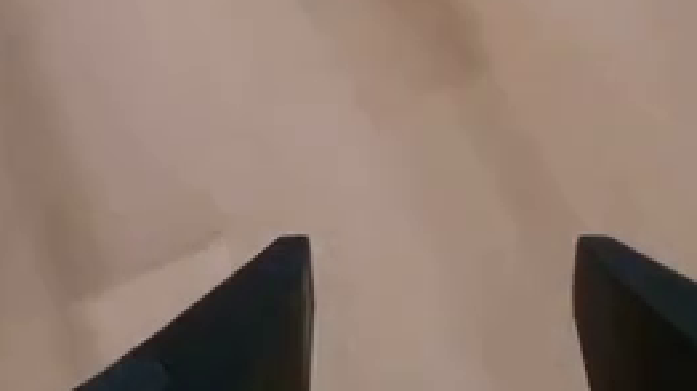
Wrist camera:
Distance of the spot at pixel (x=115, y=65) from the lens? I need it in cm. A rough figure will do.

Looks like 26 cm.

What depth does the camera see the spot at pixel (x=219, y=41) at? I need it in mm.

Somewhere near 261 mm.

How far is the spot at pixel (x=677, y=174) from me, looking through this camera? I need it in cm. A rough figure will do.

Roughly 25 cm.

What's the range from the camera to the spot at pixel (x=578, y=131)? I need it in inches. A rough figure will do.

10 in or so.

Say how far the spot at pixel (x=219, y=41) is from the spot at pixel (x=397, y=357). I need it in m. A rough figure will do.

Looks like 0.11 m.

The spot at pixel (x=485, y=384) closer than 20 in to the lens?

yes

